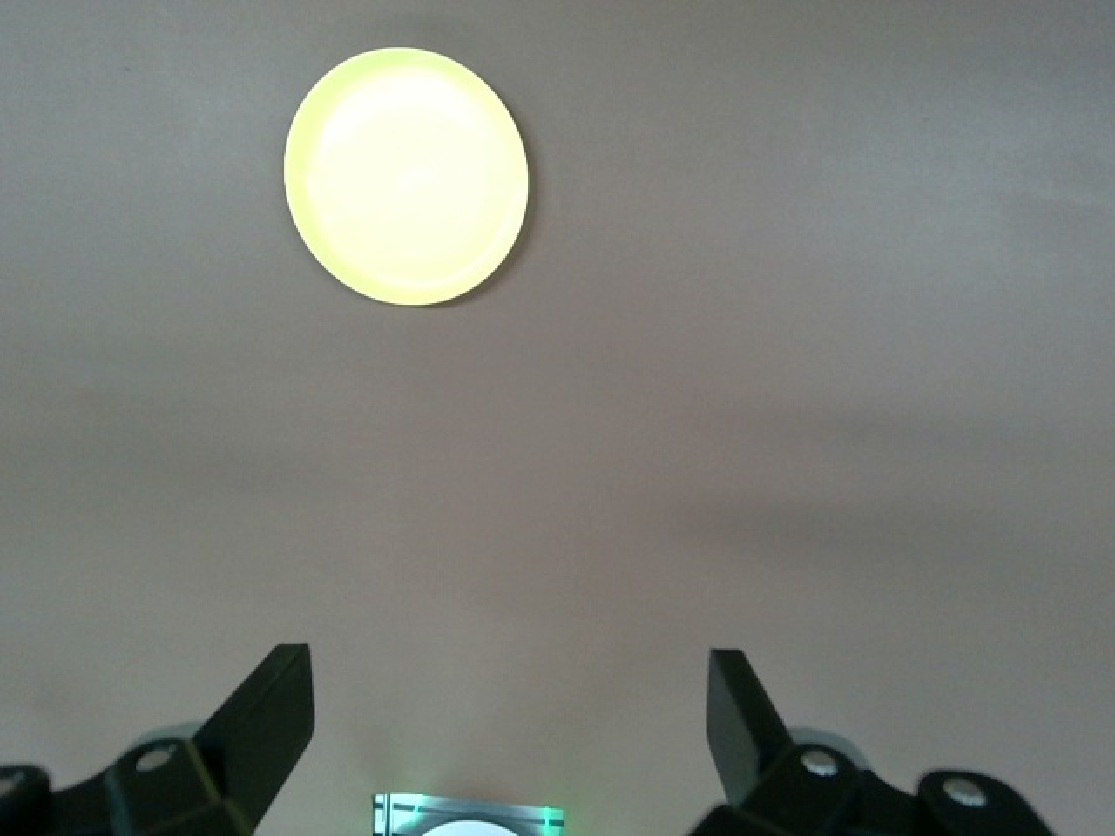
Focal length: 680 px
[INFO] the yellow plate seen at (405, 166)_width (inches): 7.3
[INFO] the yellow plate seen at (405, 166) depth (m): 0.518
